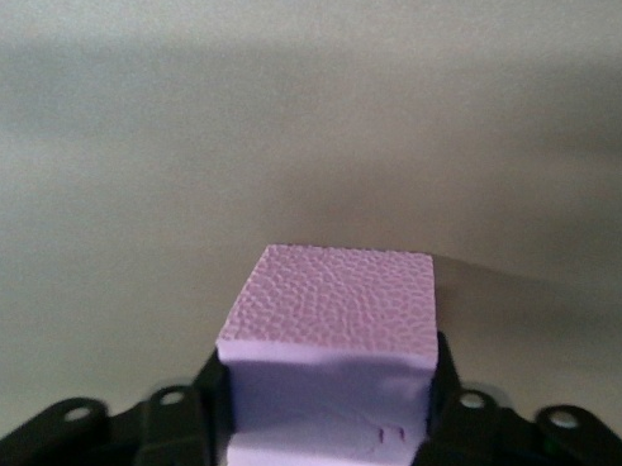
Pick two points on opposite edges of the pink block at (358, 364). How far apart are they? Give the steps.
Real size: about 5.4 cm
Edge pixels: (226, 364), (435, 364)
Size in the image = 435 - 226 = 209 px
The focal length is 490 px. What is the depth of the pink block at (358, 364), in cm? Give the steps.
Depth = focal length * real size / size in the image = 490 * 5.4 / 209 = 12.7 cm
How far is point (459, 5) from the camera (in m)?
0.147
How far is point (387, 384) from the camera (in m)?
0.127
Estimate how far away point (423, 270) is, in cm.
16.5
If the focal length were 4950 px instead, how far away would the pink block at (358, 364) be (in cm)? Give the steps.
Depth = focal length * real size / size in the image = 4950 * 5.4 / 209 = 127.9 cm
